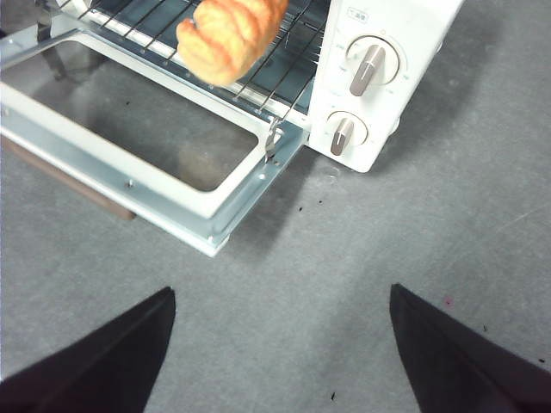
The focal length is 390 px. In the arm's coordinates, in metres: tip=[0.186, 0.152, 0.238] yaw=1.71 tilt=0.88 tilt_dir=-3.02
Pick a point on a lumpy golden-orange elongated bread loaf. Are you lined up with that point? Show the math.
Lumpy golden-orange elongated bread loaf: pixel (228, 33)
Spot straight below the gripper: (276, 375)
Error right in the picture ≈ -0.041 m
Error up in the picture ≈ 0.230 m
Picture right, in the arm's axes = (cos(yaw), sin(yaw)) = (cos(1.71), sin(1.71)) = (-0.139, 0.990)
Picture up, in the arm's axes = (-sin(yaw), cos(yaw)) = (-0.990, -0.139)
Move = error right · picture right + error up · picture up = -0.041 · (-0.139, 0.990) + 0.230 · (-0.990, -0.139) = (-0.222, -0.073) m
Target = tip + move = (0.186, 0.152) + (-0.222, -0.073) = (-0.036, 0.079) m
Length of the move = √((-0.222)² + (-0.073)²) = 0.234 m
Lined up (within 0.02 m)? 0.234 ≥ 0.02, so no
